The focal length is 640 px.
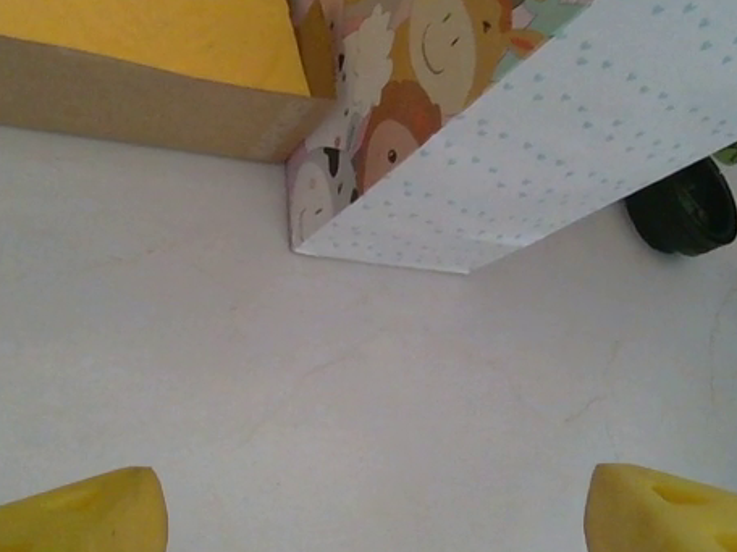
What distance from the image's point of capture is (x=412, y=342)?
1.078ft

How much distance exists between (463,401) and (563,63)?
192mm

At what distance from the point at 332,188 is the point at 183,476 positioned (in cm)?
13.3

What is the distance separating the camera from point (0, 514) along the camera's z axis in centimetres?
7.6

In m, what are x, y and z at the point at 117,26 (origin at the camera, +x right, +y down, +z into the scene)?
(-0.108, -0.108, 0.270)

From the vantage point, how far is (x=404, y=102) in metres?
0.237

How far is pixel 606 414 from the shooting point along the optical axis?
0.393 m

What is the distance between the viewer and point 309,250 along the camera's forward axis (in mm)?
306

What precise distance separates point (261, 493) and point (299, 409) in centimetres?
3.9

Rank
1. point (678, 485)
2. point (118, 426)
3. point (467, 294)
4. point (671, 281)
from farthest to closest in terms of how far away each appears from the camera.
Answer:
point (671, 281) > point (467, 294) > point (118, 426) > point (678, 485)

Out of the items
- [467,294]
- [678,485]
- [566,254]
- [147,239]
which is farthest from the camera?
[566,254]

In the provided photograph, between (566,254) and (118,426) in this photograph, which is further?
(566,254)

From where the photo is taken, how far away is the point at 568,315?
405mm

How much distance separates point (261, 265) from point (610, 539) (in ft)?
0.749

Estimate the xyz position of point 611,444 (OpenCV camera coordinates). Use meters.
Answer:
(0.147, 0.102, 0.385)

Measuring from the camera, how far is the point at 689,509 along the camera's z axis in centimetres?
7.5

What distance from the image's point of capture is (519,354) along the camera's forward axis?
0.368 metres

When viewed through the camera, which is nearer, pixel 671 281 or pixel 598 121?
pixel 598 121

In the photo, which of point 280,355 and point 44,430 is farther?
point 280,355

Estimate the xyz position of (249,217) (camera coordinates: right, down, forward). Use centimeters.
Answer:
(-5.6, -2.8, 30.1)

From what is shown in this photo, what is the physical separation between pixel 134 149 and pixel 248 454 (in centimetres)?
14.2

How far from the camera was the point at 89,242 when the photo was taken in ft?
0.839

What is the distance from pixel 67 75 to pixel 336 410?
17.7cm
